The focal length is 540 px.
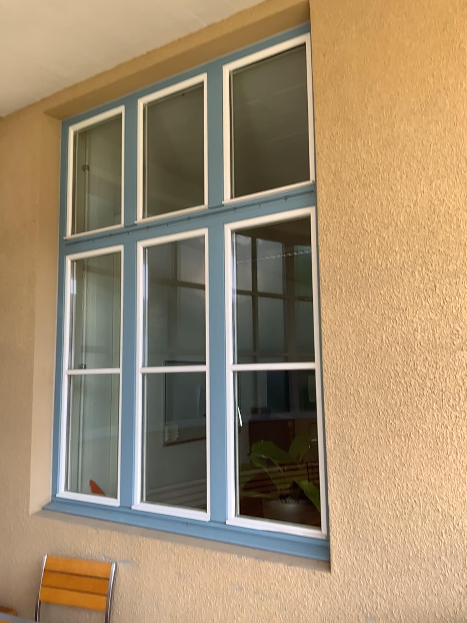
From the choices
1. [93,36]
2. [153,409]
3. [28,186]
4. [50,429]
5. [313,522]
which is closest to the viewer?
[313,522]

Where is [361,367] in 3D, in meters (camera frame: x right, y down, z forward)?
(0.52, 0.22, 2.18)

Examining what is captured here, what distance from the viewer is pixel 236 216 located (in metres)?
2.76

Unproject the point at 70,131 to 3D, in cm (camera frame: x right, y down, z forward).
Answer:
(-108, -120, 354)

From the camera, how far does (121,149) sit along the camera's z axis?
129 inches

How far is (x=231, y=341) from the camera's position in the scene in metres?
2.76

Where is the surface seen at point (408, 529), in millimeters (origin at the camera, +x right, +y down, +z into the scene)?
(656, 816, 2013)

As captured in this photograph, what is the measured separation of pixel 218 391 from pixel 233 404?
0.34 feet

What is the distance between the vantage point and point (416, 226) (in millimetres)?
2104

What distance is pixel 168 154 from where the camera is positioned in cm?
430

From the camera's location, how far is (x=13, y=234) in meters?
3.54

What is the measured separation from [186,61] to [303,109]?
92cm

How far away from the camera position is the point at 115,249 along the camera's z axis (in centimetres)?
323

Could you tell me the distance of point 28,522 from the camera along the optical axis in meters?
3.18

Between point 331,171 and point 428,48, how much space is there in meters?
0.60

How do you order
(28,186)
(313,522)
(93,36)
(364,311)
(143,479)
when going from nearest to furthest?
(364,311) → (313,522) → (93,36) → (143,479) → (28,186)

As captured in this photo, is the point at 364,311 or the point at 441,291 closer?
the point at 441,291

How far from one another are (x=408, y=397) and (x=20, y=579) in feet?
8.31

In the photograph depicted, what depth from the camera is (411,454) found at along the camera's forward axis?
2.03 metres

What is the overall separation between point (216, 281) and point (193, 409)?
1.95m

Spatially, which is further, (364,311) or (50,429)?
(50,429)

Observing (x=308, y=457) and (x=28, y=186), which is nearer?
(x=308, y=457)

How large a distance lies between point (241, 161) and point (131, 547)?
2.98 meters
